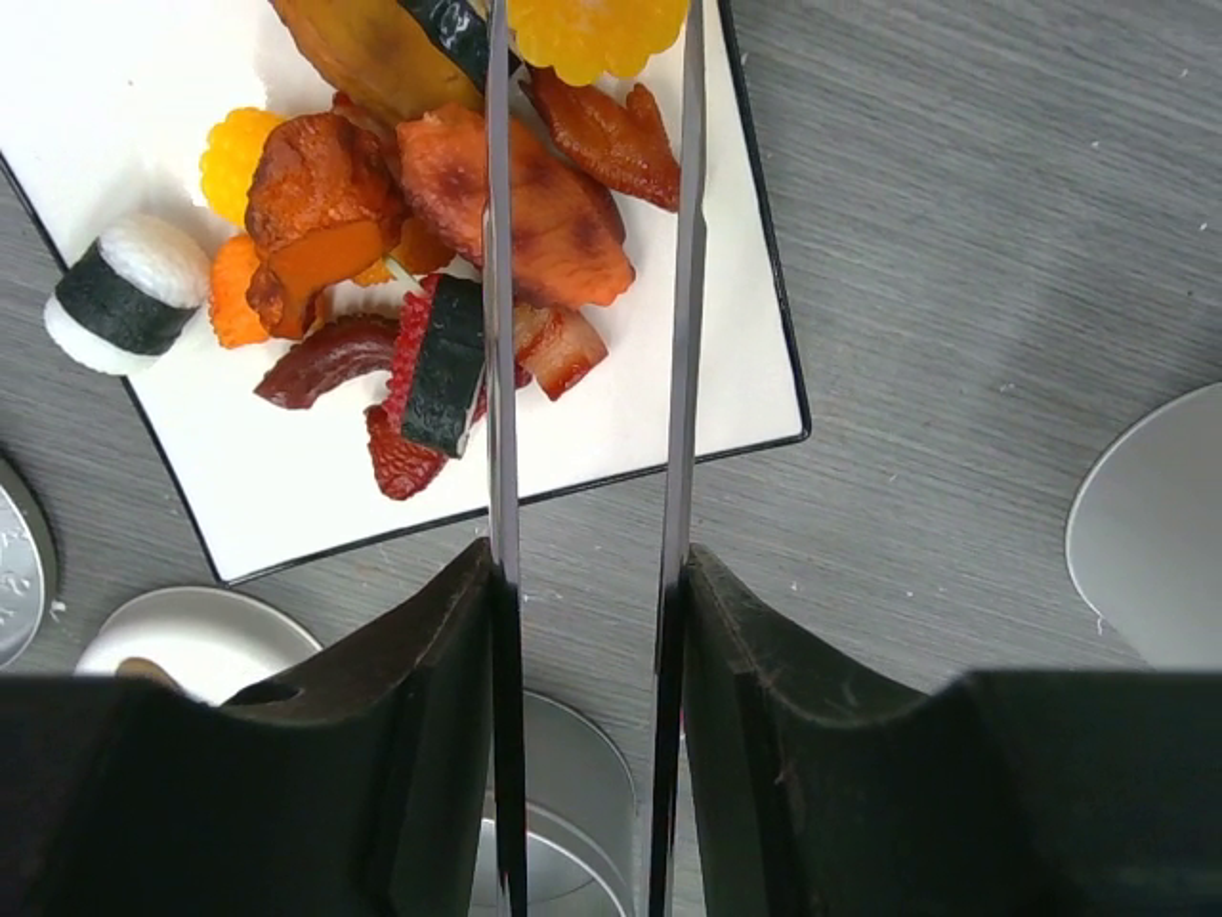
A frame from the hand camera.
Find the depth of the small round dish at (218, 640).

Around 28.5 cm

Depth of the plate at (1142, 533) from the viewer?

Around 24.1 cm

real length of the food at (121, 306)?

Around 4.8 cm

Can you estimate how far the plate at (1142, 533) is from the food at (121, 306)?

Around 32.0 cm

I want to know how far the food at (121, 306) is from the camera.

Around 21.1 cm

